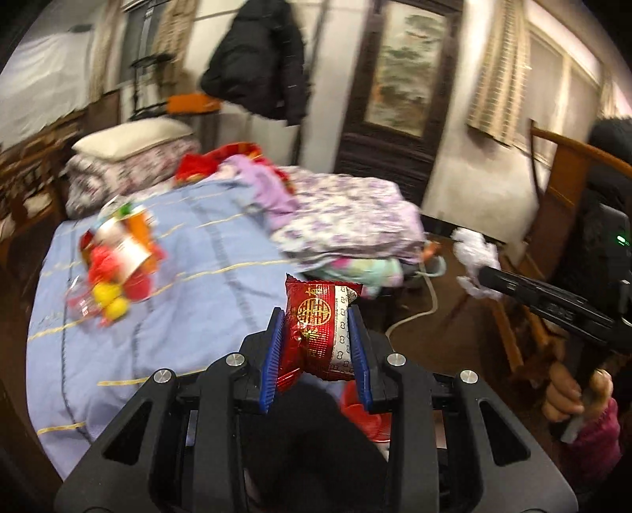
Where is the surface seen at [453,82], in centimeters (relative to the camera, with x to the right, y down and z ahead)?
(78.8, -98.2, 97.8)

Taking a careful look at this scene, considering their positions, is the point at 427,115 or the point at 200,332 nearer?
the point at 200,332

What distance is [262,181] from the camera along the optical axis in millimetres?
835

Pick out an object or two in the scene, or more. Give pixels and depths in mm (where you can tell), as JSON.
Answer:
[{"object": "wooden chair", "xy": [561, 190]}, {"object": "red snack packet", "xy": [320, 335], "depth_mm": 104}, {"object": "blue bedsheet", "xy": [197, 315], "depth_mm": 285}]

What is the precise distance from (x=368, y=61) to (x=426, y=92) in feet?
1.23

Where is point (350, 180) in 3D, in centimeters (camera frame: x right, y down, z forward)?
(17.3, -36.8, 119.5)

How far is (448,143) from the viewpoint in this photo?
1.38 m

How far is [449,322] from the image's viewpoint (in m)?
1.02

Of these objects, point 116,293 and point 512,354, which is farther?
point 512,354

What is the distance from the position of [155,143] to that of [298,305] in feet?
4.52

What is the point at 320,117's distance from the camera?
57.57 inches

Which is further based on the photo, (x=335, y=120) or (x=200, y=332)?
(x=335, y=120)

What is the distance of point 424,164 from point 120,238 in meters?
1.45

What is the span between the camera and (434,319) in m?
1.03

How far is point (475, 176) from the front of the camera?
4.762 ft

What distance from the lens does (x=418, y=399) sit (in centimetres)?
5.5

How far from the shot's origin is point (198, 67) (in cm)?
134.0
